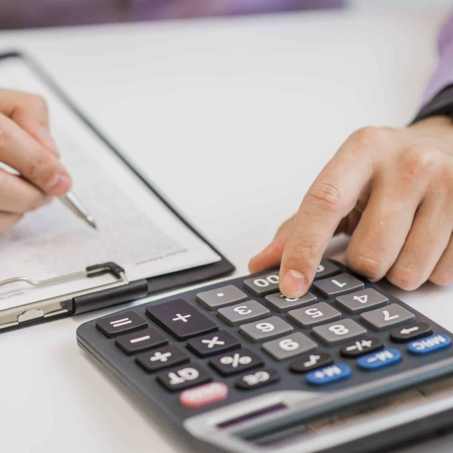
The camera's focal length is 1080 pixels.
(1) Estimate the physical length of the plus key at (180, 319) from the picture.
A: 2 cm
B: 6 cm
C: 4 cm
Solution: C
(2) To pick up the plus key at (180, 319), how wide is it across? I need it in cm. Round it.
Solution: 2 cm
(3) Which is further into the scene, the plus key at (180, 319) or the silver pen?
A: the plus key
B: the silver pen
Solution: B
